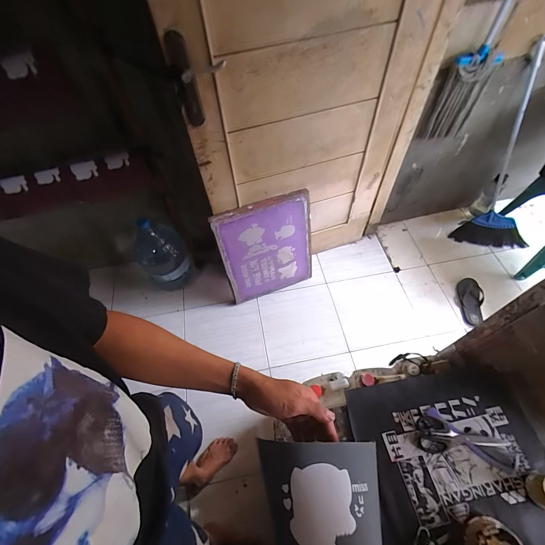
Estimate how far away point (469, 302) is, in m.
1.555
